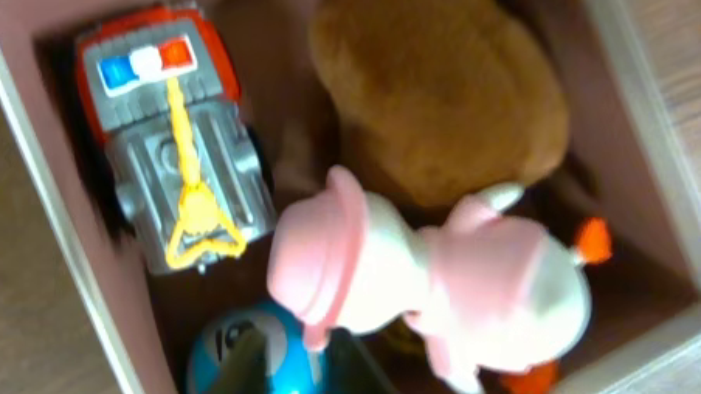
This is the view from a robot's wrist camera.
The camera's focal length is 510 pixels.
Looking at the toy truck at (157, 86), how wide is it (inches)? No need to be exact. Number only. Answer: 2
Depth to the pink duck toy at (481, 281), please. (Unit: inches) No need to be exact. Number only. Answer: 6
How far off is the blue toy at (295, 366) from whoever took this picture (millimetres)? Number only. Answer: 180
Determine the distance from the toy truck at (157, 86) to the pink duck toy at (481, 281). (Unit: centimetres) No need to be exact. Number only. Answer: 12
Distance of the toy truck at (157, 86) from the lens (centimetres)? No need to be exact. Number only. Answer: 16
